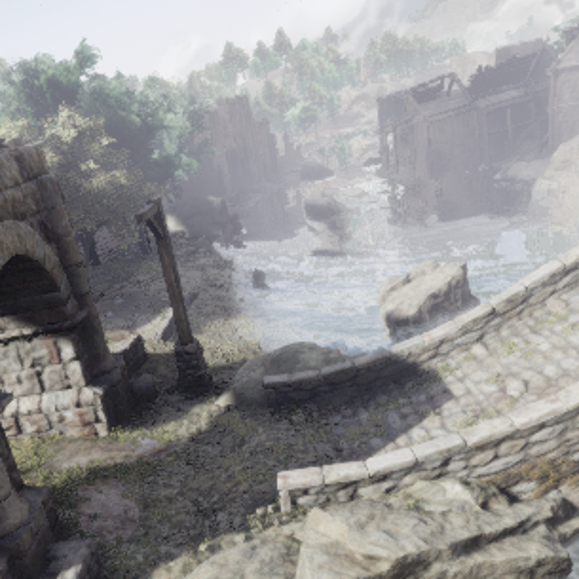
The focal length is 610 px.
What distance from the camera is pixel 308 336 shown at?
2128 cm

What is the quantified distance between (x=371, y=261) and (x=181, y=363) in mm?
22847

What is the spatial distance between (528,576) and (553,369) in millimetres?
3938

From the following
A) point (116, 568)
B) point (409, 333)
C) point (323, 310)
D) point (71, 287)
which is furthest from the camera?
point (323, 310)

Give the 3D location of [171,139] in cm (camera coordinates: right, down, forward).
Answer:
(-1090, -1326, 5564)

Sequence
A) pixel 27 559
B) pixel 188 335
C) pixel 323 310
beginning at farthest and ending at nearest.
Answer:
1. pixel 323 310
2. pixel 188 335
3. pixel 27 559

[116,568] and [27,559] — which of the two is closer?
[27,559]

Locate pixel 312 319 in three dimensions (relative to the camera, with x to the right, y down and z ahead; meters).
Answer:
(0.76, 1.31, 24.41)

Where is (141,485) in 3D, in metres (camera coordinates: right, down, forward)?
(-2.78, 3.68, 10.78)

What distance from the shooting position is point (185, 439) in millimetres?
12552

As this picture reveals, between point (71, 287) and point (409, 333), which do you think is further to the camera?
point (409, 333)

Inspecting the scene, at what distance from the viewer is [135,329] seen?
2139cm

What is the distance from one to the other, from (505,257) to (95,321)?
938 inches

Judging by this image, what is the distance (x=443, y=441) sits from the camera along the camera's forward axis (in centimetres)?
936

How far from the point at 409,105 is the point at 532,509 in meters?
68.8

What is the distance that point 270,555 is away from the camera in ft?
27.9

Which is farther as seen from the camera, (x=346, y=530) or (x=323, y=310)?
(x=323, y=310)

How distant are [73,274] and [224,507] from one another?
19.5ft

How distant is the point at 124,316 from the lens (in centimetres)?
2355

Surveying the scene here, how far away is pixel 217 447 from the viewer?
470 inches

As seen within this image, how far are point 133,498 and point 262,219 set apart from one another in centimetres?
5419

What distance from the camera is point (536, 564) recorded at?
26.6 ft

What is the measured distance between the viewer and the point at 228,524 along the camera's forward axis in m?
9.38
